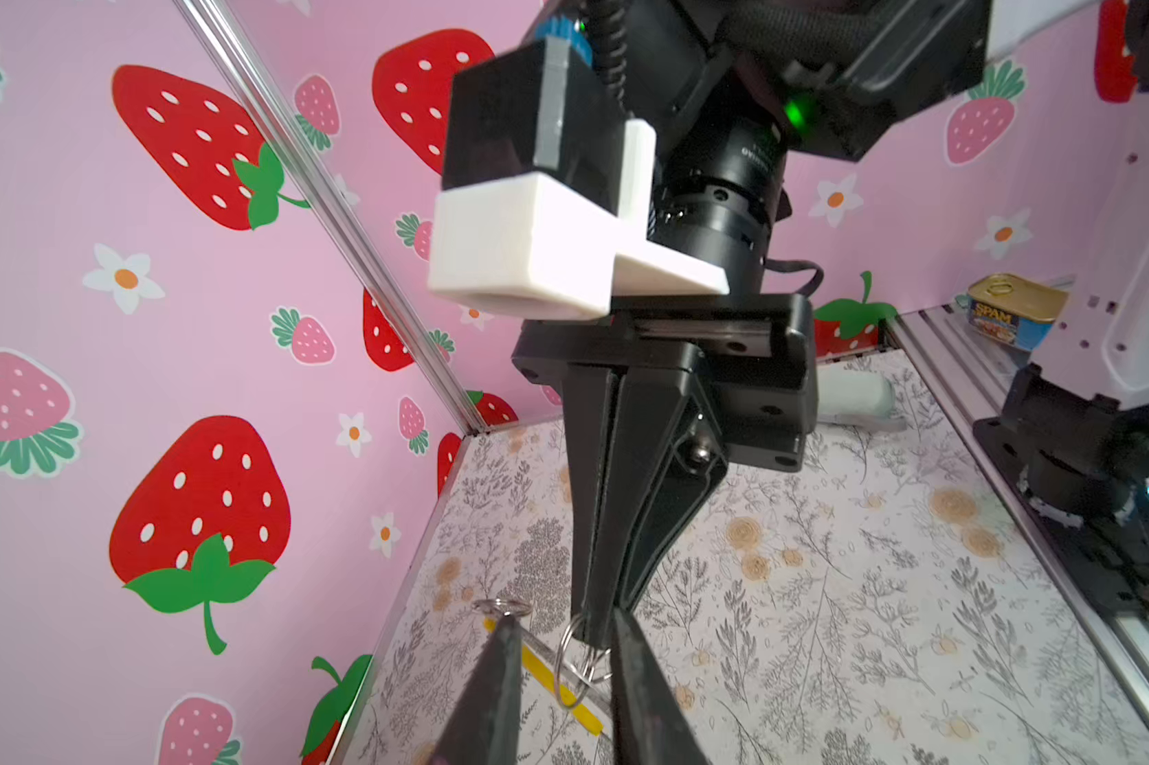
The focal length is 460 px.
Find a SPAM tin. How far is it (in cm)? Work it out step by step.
Pixel: (1016, 308)
Edge pixels: (1001, 342), (1022, 278)
Size in the image = sqrt((1022 - 1001)**2 + (342 - 278)**2) = 67 px
Physical size ~ 7.9 cm
Distance from the camera = focal length * physical size / size in the image = 460 * 7.9 / 67 = 54.2 cm
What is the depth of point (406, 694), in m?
0.549
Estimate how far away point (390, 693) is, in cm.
55.9
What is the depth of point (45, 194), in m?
0.419
